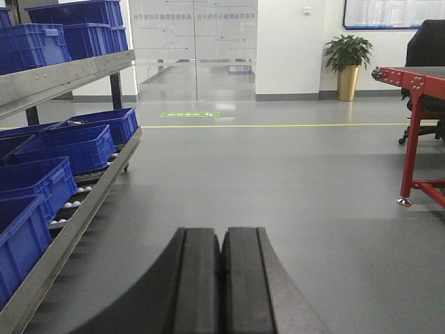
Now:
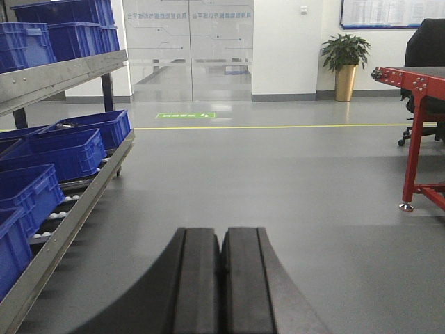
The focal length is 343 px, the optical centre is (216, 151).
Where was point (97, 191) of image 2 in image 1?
[108, 184]
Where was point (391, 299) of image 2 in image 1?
[386, 286]
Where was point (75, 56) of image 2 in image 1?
[88, 55]
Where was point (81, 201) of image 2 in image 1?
[94, 192]
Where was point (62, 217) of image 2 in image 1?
[77, 206]
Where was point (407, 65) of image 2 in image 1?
[407, 65]
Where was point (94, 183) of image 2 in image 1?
[105, 176]
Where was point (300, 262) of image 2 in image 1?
[300, 252]
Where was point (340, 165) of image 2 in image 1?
[341, 162]
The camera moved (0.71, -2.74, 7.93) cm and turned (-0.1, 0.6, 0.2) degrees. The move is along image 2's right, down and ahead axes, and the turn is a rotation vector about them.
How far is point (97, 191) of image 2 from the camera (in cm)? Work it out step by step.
In image 1: (108, 184)
Lens distortion: small
With the camera's turn undone = (108, 184) rotated by (0.1, -0.6, -0.2) degrees = (104, 184)
Shift in x = 104 - 97 = 7 px, too small to triangulate
Depth ≈ 160.2 cm
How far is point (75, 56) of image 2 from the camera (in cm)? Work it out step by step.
In image 1: (88, 55)
Lens distortion: small
With the camera's turn undone = (88, 55) rotated by (0.1, -0.6, -0.2) degrees = (83, 54)
Shift in x = 83 - 75 = 8 px, too small to triangulate
Depth ≈ 150.9 cm
